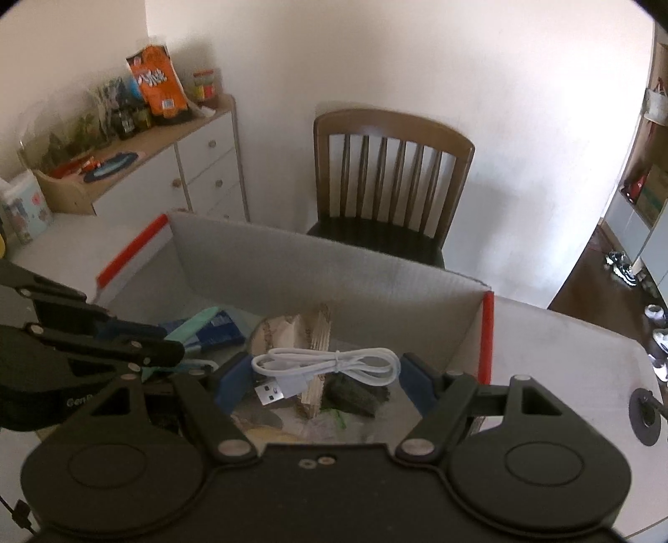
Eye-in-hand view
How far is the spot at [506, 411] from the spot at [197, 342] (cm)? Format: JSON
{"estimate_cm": 24.4}
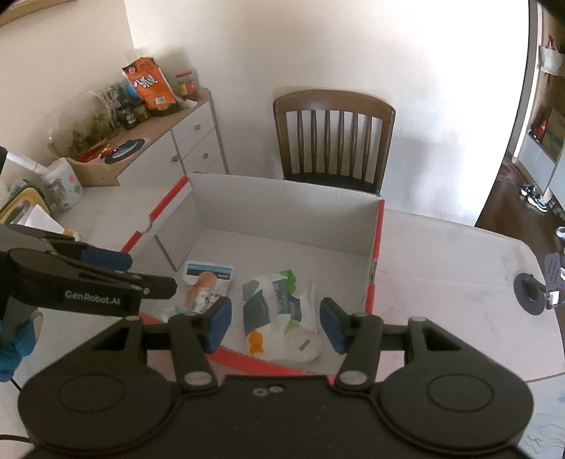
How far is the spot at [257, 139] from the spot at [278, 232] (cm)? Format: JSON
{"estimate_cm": 83.1}
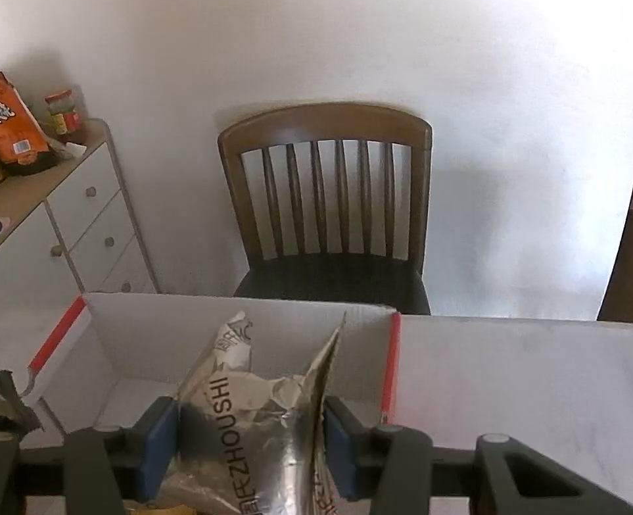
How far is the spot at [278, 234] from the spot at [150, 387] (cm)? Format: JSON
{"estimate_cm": 74.5}
